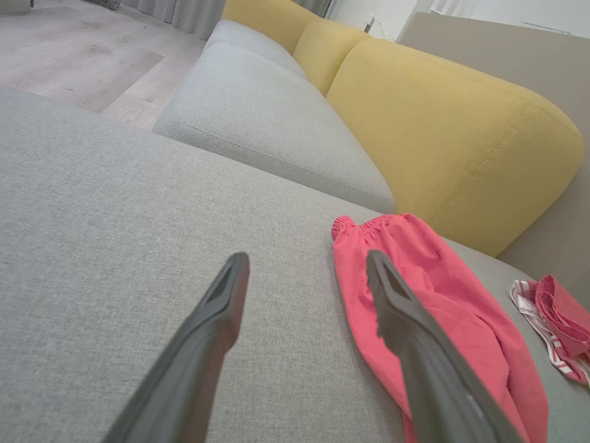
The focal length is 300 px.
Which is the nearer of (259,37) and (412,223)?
(412,223)

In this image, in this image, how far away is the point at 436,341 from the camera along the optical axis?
7.1cm

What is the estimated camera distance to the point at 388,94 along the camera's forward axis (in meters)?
1.008

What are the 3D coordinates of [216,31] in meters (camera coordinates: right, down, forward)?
(-0.491, -1.186, 1.914)

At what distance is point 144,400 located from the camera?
5.6 centimetres

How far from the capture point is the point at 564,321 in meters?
0.373

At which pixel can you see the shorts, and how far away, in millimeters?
[453,307], 253 millimeters

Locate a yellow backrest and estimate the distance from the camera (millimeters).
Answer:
(453, 135), 694 millimeters

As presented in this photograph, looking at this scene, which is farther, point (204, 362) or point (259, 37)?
point (259, 37)

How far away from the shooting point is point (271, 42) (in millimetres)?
2262

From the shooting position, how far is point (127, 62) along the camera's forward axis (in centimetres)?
165.7

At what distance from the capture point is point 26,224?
20.2 cm

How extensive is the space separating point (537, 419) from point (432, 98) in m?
0.785

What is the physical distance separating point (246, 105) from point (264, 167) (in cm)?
17.6

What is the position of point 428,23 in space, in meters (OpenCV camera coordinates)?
(0.663, -0.983, 1.482)

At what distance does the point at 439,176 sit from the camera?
0.697 m

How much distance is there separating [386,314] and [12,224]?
24.4cm

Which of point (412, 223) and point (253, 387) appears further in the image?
point (412, 223)

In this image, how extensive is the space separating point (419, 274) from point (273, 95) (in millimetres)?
717
